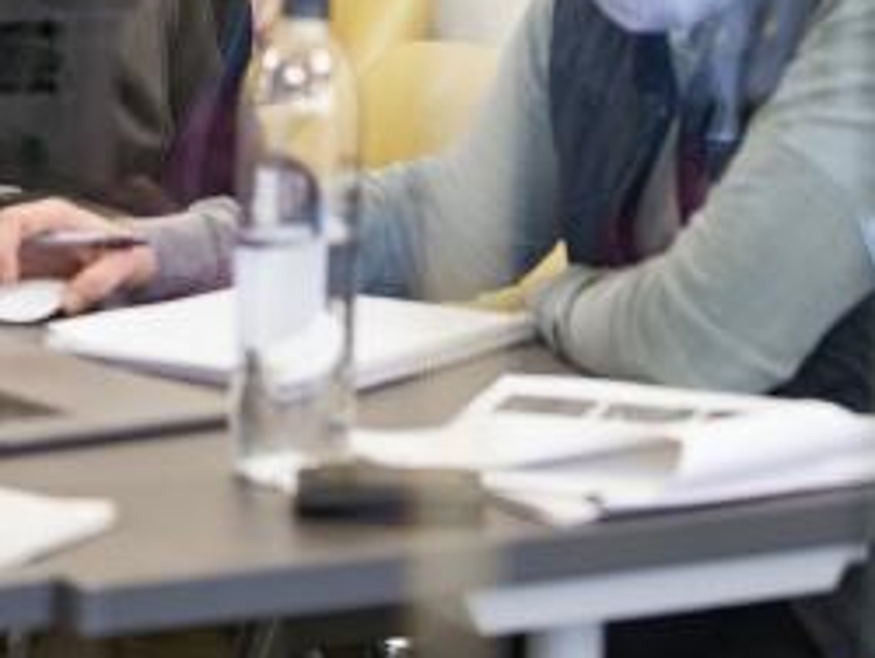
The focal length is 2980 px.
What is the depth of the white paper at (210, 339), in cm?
204.7
